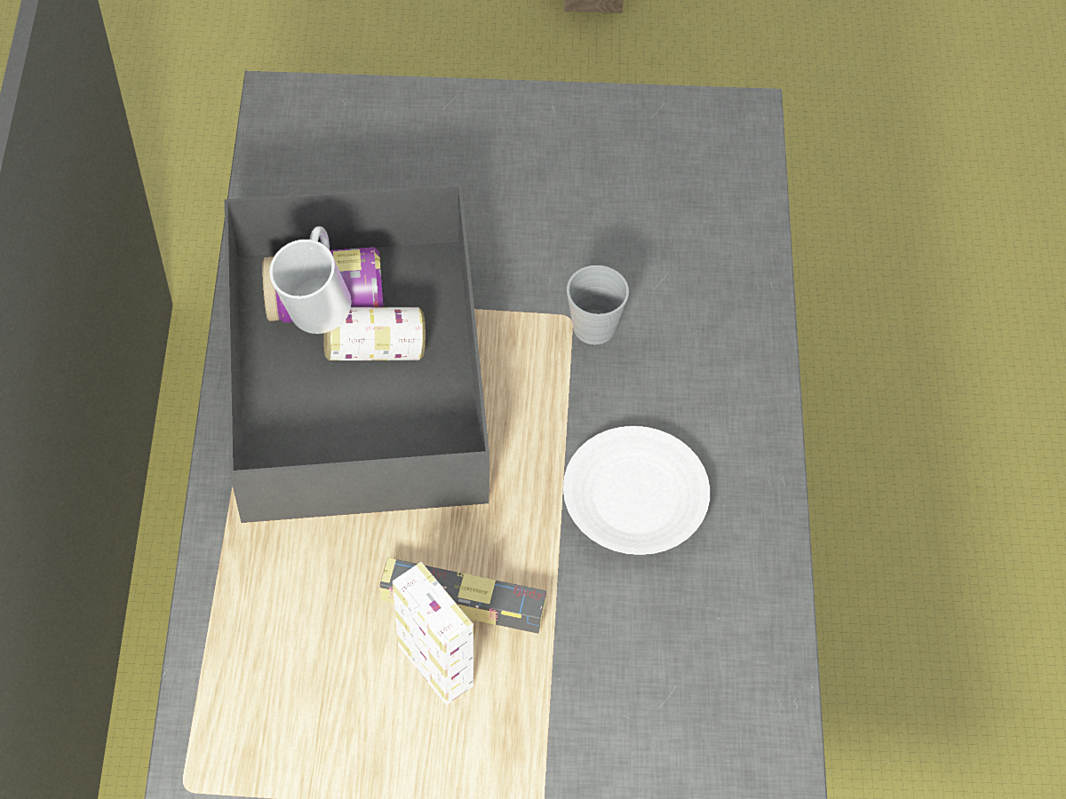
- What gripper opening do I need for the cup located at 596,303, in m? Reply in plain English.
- Somewhere near 0.07 m.
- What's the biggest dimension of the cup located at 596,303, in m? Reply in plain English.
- I'd guess 0.10 m.
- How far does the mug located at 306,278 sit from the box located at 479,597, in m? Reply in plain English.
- That's roughly 0.47 m.
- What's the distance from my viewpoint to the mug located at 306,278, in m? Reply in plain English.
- Its depth is about 2.30 m.
